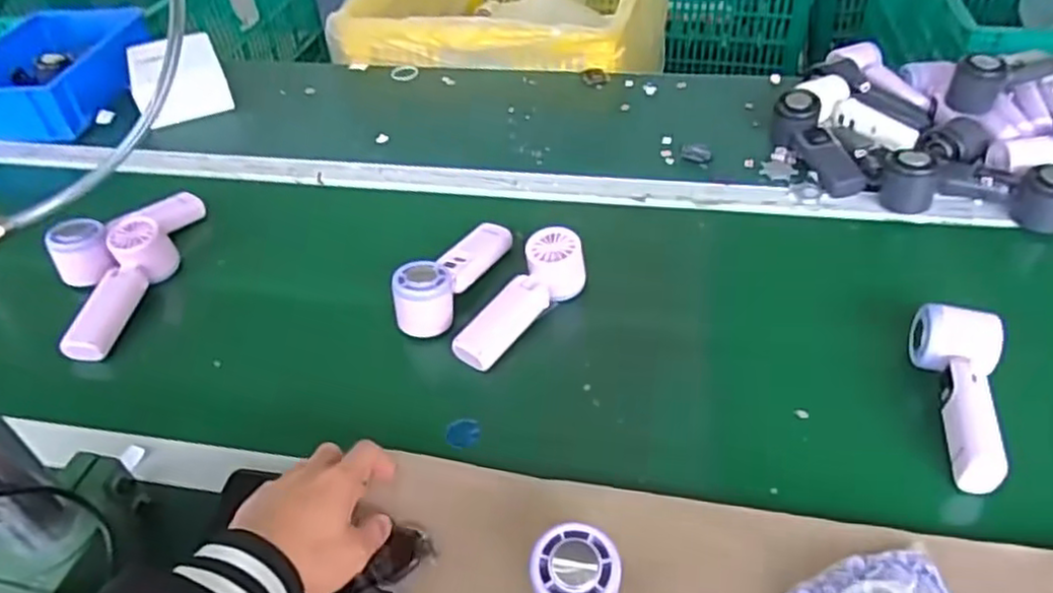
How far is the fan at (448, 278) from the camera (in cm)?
71.2
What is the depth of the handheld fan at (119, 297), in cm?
72.0
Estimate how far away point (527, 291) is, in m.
0.653
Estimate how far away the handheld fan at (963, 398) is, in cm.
56.9
